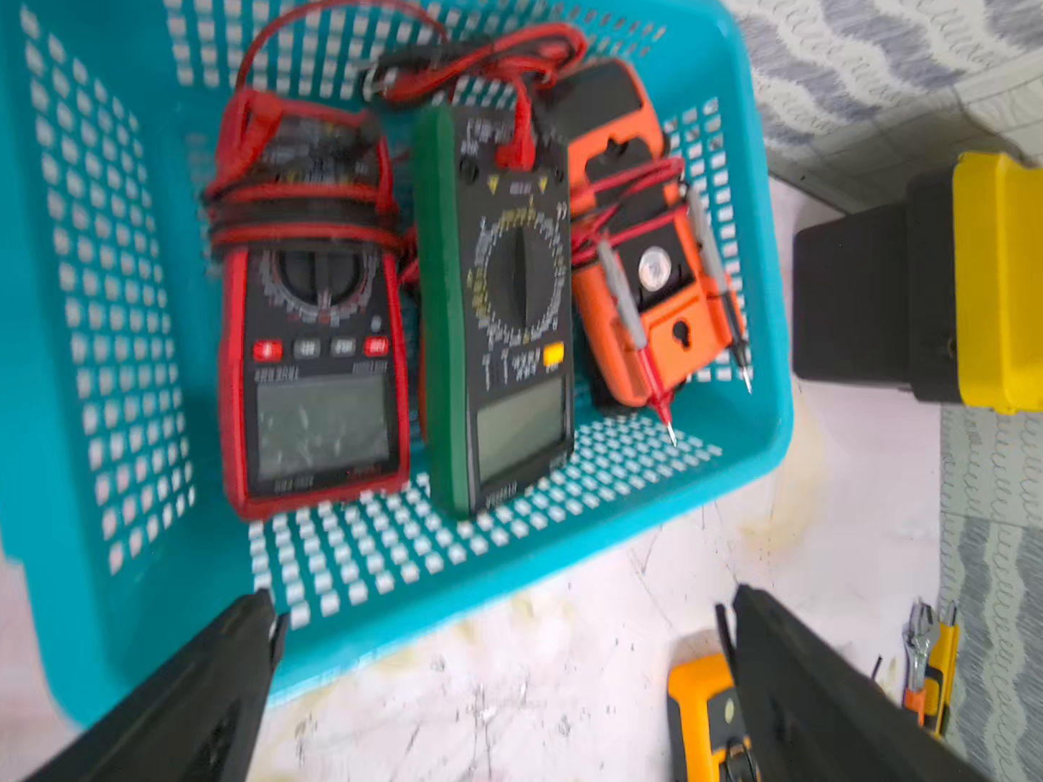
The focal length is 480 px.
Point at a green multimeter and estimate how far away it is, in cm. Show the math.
Location: (491, 213)
Edges: (487, 109), (502, 502)
Apparent size = √((502 - 487)² + (502 - 109)²) = 393 px
Physical size ≈ 16.2 cm
Distance = focal length · physical size / apparent size = 480 · 16.2 / 393 = 19.8 cm
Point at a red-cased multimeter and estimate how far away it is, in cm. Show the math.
Location: (299, 196)
Edges: (224, 305), (397, 295)
Apparent size = √((397 - 224)² + (305 - 295)²) = 173 px
Physical size ≈ 7.3 cm
Distance = focal length · physical size / apparent size = 480 · 7.3 / 173 = 20.3 cm
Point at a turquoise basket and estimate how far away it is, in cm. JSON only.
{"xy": [89, 31], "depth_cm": 17.8}
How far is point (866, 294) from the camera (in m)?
0.42
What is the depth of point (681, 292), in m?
0.27
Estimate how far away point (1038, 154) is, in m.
0.46
